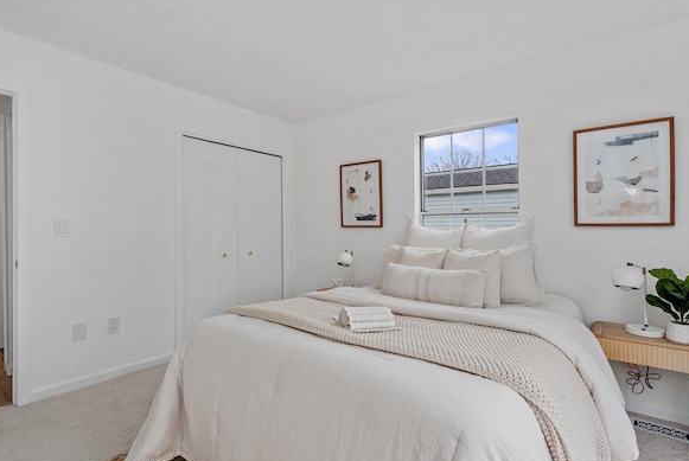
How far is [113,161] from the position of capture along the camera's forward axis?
3.07 m

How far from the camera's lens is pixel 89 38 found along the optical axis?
262cm

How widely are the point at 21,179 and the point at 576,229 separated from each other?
12.5ft

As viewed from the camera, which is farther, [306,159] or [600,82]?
[306,159]

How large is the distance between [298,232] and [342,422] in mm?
3423

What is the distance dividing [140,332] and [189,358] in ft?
5.19

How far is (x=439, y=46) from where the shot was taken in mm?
2703

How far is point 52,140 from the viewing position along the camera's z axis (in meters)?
2.75

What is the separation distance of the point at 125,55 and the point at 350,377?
9.36ft

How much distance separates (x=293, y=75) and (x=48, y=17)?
5.26 feet

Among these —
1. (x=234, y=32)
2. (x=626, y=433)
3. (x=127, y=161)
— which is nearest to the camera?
(x=626, y=433)

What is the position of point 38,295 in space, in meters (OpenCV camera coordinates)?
(-2.11, 0.45, 2.66)

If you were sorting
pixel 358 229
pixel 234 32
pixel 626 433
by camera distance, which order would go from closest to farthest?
pixel 626 433
pixel 234 32
pixel 358 229

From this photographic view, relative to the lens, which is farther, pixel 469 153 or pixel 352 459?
pixel 469 153

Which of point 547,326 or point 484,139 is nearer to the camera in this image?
point 547,326

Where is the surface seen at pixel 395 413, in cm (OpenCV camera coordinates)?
(16, 56, 118)

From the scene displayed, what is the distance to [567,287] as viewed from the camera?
9.01ft

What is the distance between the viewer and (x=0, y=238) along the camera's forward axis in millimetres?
3467

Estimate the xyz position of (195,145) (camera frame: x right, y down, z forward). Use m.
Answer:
(-1.40, -0.80, 3.66)

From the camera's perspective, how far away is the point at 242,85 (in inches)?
135

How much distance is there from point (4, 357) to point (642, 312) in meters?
4.98

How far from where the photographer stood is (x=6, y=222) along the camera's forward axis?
3201mm

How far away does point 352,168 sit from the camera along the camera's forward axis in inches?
159
